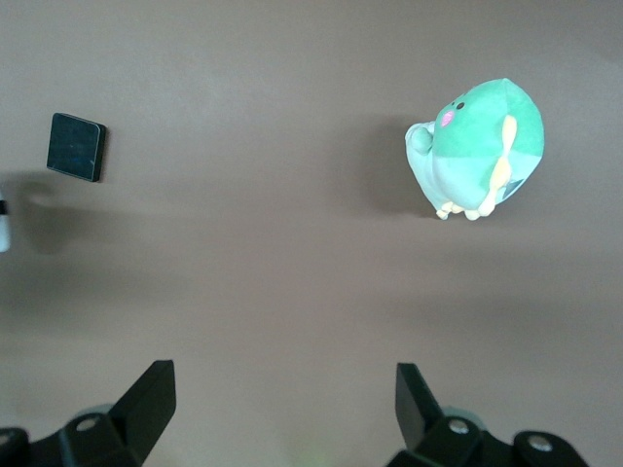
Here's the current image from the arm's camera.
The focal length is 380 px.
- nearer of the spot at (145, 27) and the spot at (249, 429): spot at (145, 27)
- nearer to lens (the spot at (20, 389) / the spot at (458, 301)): spot at (458, 301)
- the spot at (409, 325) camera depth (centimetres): 56.6
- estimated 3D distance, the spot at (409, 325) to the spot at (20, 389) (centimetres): 66.4
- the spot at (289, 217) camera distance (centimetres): 55.1
